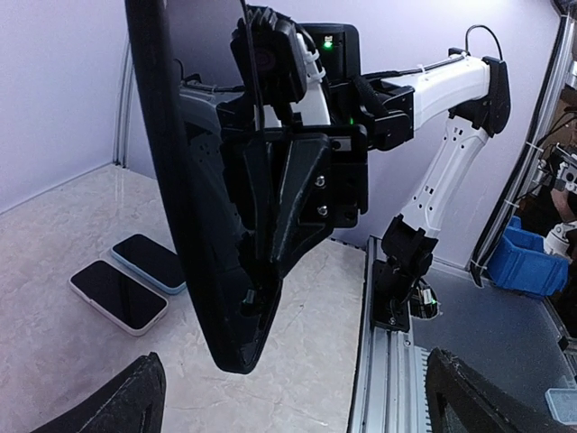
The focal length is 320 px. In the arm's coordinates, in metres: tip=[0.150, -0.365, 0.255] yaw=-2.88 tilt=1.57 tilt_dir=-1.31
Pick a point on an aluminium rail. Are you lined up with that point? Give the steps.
Aluminium rail: pixel (397, 380)
Where the gripper would land if lowered vertically: below the image
Error right in the image ≈ 0.214 m
Error up in the image ≈ 0.185 m
Image right, in the arm's axes = (cos(yaw), sin(yaw)) = (cos(-2.88), sin(-2.88)) = (-0.966, -0.259)
Image up, in the arm's axes = (-sin(yaw), cos(yaw)) = (0.259, -0.966)
Move = error right · image right + error up · image up = 0.214 · (-0.966, -0.259) + 0.185 · (0.259, -0.966) = (-0.159, -0.234) m
Goal = tip + move = (0.150, -0.365) + (-0.159, -0.234) = (-0.009, -0.599) m
Distance to move = √((-0.159)² + (-0.234)²) = 0.283 m
Lined up (within 0.02 m)? 0.283 ≥ 0.02, so no
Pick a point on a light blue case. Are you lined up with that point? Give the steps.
Light blue case: pixel (149, 262)
Where the gripper would land if lowered vertically: below the image
Error right in the image ≈ -0.174 m
Error up in the image ≈ 0.333 m
Image right, in the arm's axes = (cos(yaw), sin(yaw)) = (cos(-2.88), sin(-2.88)) = (-0.966, -0.259)
Image up, in the arm's axes = (-sin(yaw), cos(yaw)) = (0.259, -0.966)
Move = error right · image right + error up · image up = -0.174 · (-0.966, -0.259) + 0.333 · (0.259, -0.966) = (0.254, -0.277) m
Goal = tip + move = (0.150, -0.365) + (0.254, -0.277) = (0.404, -0.642) m
Distance to move = √(0.254² + (-0.277)²) = 0.376 m
Lined up (within 0.02 m)? 0.376 ≥ 0.02, so no
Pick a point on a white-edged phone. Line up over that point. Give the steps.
White-edged phone: pixel (117, 296)
Where the gripper would land if lowered vertically: below the image
Error right in the image ≈ -0.189 m
Error up in the image ≈ 0.241 m
Image right, in the arm's axes = (cos(yaw), sin(yaw)) = (cos(-2.88), sin(-2.88)) = (-0.966, -0.259)
Image up, in the arm's axes = (-sin(yaw), cos(yaw)) = (0.259, -0.966)
Move = error right · image right + error up · image up = -0.189 · (-0.966, -0.259) + 0.241 · (0.259, -0.966) = (0.245, -0.184) m
Goal = tip + move = (0.150, -0.365) + (0.245, -0.184) = (0.395, -0.549) m
Distance to move = √(0.245² + (-0.184)²) = 0.306 m
Lined up before the move (within 0.02 m)? 0.306 ≥ 0.02, so no
